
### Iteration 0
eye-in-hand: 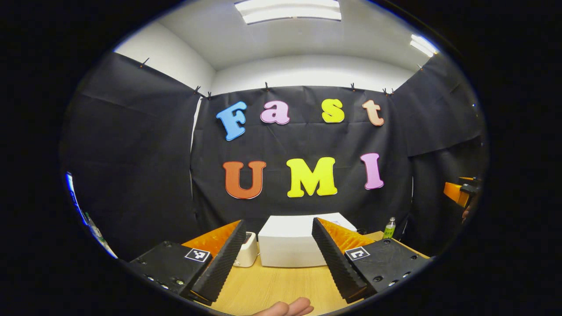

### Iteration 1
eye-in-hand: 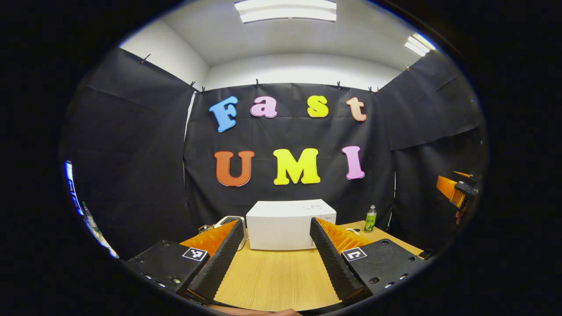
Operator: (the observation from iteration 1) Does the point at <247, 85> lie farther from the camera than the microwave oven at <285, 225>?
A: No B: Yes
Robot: B
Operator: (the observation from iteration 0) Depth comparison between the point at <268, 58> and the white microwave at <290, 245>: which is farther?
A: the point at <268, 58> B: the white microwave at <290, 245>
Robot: A
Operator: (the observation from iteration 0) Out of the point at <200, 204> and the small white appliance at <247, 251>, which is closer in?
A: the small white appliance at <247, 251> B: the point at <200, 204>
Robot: A
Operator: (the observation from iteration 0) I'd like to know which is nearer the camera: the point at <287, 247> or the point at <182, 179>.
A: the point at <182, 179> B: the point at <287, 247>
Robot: B
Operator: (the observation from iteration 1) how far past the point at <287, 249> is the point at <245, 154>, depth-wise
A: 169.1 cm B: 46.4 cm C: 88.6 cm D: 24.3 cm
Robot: B
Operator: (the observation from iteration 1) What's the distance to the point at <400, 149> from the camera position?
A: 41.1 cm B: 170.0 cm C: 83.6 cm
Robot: C
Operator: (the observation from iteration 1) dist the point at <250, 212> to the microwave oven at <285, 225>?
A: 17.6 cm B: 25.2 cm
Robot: A
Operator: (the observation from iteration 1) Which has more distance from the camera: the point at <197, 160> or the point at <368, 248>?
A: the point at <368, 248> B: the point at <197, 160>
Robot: B
